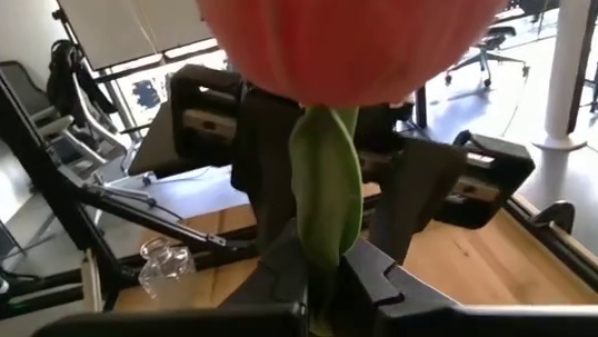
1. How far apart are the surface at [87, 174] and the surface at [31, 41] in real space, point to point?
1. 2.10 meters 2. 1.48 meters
2
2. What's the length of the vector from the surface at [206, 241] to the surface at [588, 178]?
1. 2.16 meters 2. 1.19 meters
1
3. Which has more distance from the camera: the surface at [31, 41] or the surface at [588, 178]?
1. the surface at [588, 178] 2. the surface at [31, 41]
2
